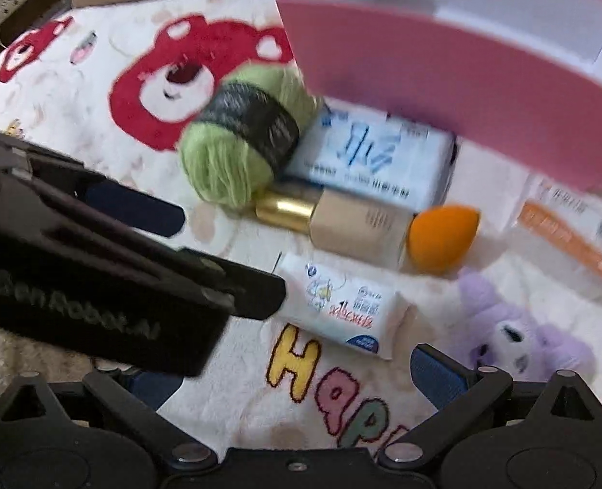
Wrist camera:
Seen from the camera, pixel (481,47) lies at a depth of 17 cm.
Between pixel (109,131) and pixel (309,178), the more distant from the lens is pixel (109,131).
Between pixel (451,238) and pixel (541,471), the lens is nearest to pixel (541,471).
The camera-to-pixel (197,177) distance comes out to 25 cm.
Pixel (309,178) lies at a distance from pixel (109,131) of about 26 cm.
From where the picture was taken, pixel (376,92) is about 25 cm away.
